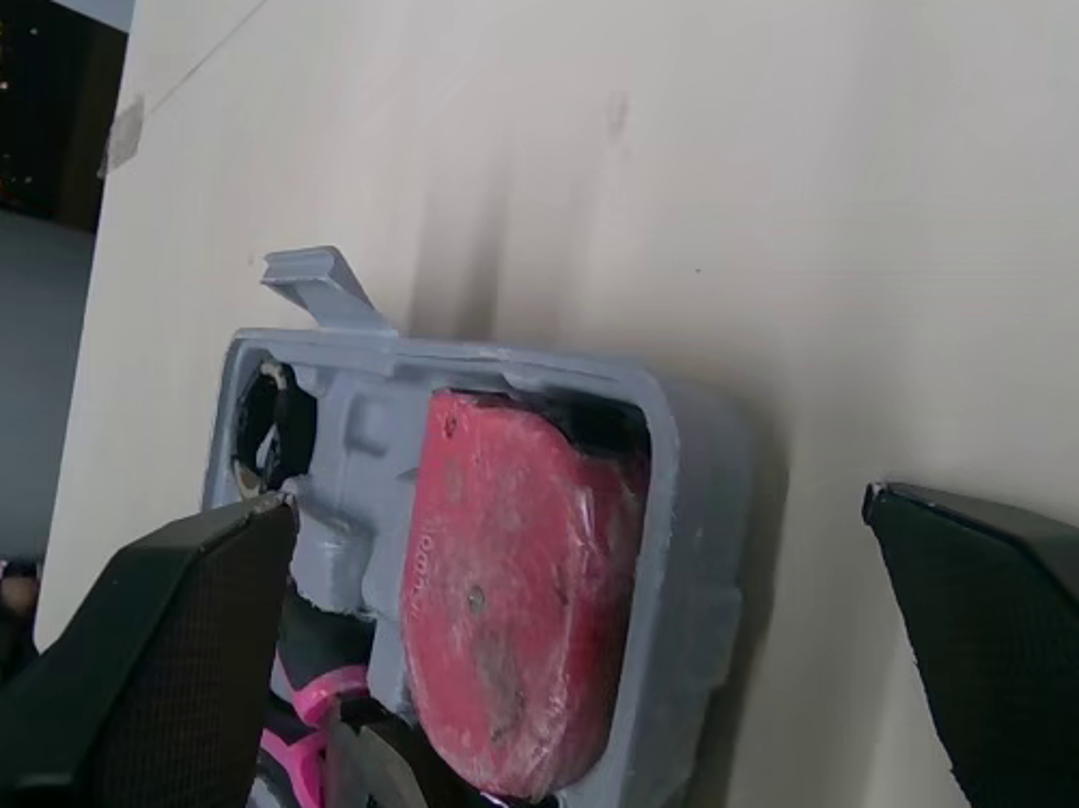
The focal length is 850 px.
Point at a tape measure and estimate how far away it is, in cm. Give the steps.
Location: (511, 604)
Edge pixels: (486, 789), (542, 419)
Size in the image = √((542 − 486)² + (789 − 419)²) = 374 px
Real size ≈ 5.4 cm
Depth = focal length × real size / size in the image = 850 × 5.4 / 374 = 12.3 cm
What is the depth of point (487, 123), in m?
0.185
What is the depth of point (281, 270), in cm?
17.3
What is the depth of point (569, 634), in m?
0.106
